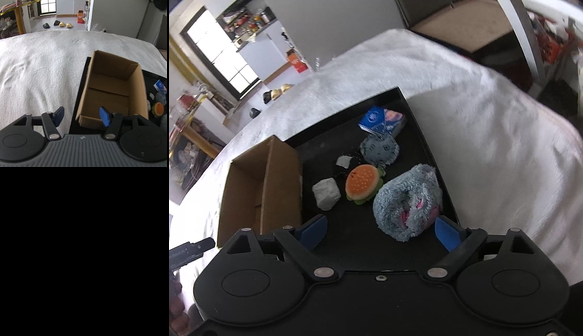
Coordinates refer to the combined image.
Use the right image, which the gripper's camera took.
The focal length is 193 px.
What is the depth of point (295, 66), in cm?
168.8
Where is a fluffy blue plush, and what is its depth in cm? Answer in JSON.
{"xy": [407, 202], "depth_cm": 20.4}
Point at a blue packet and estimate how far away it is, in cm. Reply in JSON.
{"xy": [382, 121], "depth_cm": 30.4}
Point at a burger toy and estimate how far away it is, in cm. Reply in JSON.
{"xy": [362, 185], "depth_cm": 25.6}
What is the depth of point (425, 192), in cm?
19.3
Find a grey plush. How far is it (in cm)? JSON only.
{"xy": [380, 150], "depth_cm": 28.4}
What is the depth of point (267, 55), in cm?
181.9
